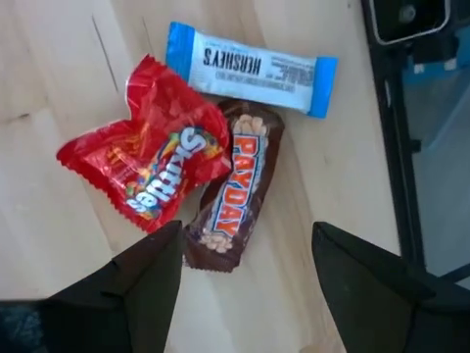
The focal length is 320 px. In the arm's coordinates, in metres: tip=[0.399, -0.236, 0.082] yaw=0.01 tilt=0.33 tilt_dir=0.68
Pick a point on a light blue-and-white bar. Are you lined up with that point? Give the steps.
Light blue-and-white bar: pixel (252, 69)
Spot straight below the gripper: (208, 198)
Offset right in the picture ≈ 0.025 m
Offset up in the picture ≈ 0.069 m
Picture right, in the arm's axes = (cos(yaw), sin(yaw)) = (cos(0.01), sin(0.01)) = (1.000, 0.010)
Picture up, in the arm's axes = (-sin(yaw), cos(yaw)) = (-0.010, 1.000)
Move = offset right × picture right + offset up × picture up = 0.025 × (1.000, 0.010) + 0.069 × (-0.010, 1.000) = (0.024, 0.069) m
Target = tip + move = (0.399, -0.236) + (0.024, 0.069) = (0.423, -0.167) m
Length of the move = √(0.024² + 0.069²) = 0.073 m
Lined up (within 0.02 m)? 0.073 ≥ 0.02, so no
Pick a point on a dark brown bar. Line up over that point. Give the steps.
Dark brown bar: pixel (234, 191)
Spot straight below the gripper: (208, 198)
Offset right in the picture ≈ 0.012 m
Offset up in the picture ≈ 0.004 m
Picture right, in the arm's axes = (cos(yaw), sin(yaw)) = (cos(0.01), sin(0.01)) = (1.000, 0.010)
Picture up, in the arm's axes = (-sin(yaw), cos(yaw)) = (-0.010, 1.000)
Move = offset right × picture right + offset up × picture up = 0.012 × (1.000, 0.010) + 0.004 × (-0.010, 1.000) = (0.012, 0.004) m
Target = tip + move = (0.399, -0.236) + (0.012, 0.004) = (0.411, -0.232) m
Length of the move = √(0.012² + 0.004²) = 0.013 m
Lined up before the move (within 0.02 m)? 0.013 < 0.02, so yes
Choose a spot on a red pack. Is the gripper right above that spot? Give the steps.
Red pack: pixel (150, 166)
Spot straight below the gripper: (208, 198)
Offset right in the picture ≈ -0.031 m
Offset up in the picture ≈ 0.019 m
Picture right, in the arm's axes = (cos(yaw), sin(yaw)) = (cos(0.01), sin(0.01)) = (1.000, 0.010)
Picture up, in the arm's axes = (-sin(yaw), cos(yaw)) = (-0.010, 1.000)
Move = offset right × picture right + offset up × picture up = -0.031 × (1.000, 0.010) + 0.019 × (-0.010, 1.000) = (-0.031, 0.019) m
Target = tip + move = (0.399, -0.236) + (-0.031, 0.019) = (0.368, -0.217) m
Length of the move = √((-0.031)² + 0.019²) = 0.036 m
Lined up (within 0.02 m)? 0.036 ≥ 0.02, so no
